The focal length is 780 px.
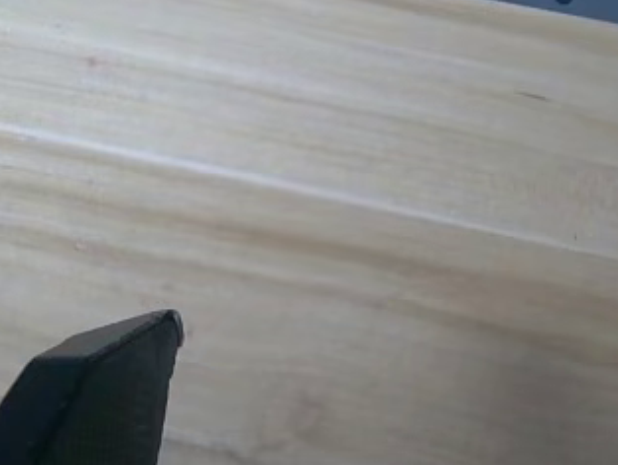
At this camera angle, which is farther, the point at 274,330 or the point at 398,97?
the point at 398,97

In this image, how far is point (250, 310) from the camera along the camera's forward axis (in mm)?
199

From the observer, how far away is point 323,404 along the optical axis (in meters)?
0.182

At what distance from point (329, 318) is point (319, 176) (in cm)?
4.8

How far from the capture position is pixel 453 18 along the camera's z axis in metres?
0.268

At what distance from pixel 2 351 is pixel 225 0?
14.0cm

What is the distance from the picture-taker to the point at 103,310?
202 mm

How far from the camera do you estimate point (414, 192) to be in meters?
0.221

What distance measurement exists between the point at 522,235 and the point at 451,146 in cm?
3.7

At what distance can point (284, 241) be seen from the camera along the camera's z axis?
211 mm

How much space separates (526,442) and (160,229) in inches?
4.36

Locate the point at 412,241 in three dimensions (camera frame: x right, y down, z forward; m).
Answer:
(0.028, 0.003, 0.210)

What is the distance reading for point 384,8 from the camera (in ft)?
0.887

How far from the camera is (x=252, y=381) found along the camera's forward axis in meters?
0.187

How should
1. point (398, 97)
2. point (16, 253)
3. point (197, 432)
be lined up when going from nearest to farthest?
point (197, 432)
point (16, 253)
point (398, 97)

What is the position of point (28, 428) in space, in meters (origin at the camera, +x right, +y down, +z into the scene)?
(-0.025, 0.018, 0.071)

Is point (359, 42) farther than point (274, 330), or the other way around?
point (359, 42)

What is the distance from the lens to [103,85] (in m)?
0.248

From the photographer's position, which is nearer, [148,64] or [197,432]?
[197,432]

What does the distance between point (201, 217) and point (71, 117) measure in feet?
0.184

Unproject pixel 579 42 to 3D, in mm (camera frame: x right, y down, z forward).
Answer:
(93, -65, 262)

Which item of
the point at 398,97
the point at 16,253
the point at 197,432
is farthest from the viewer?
the point at 398,97

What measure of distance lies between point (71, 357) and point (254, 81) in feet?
0.589
